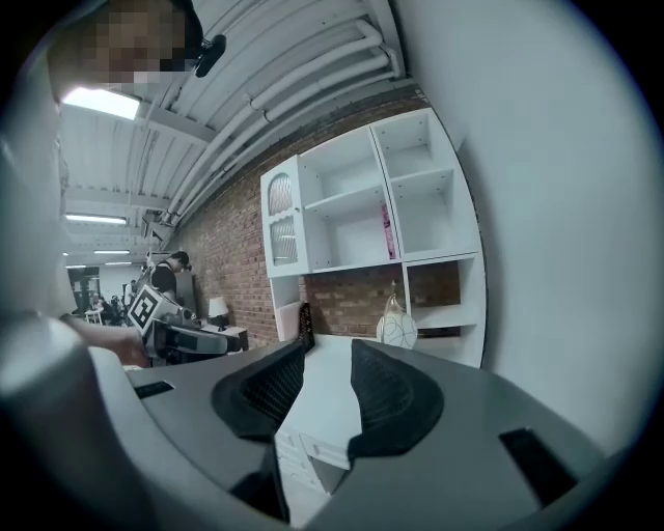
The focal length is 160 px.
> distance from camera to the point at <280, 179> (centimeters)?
about 83.8 centimeters
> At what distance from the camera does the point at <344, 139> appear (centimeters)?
about 68.4 centimeters
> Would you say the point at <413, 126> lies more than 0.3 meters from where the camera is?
yes
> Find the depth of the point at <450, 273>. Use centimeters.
about 73.3 centimeters
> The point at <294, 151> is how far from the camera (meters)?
about 1.220 meters
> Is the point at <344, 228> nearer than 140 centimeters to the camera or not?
yes
